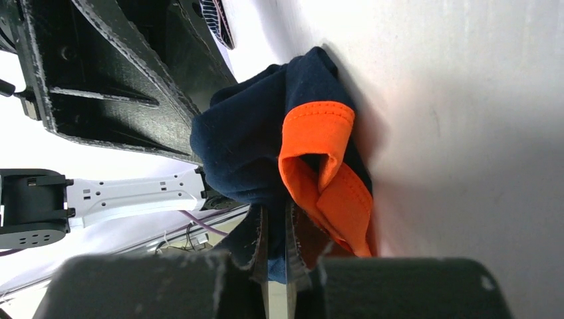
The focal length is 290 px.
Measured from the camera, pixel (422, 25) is 6.5 cm away.
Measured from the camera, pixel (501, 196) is 6.2 cm away.
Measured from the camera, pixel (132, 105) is 12.8 cm away.
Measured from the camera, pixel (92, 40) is 12.2 cm away.
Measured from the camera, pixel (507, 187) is 6.0 cm away.
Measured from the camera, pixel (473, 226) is 7.3 cm away.
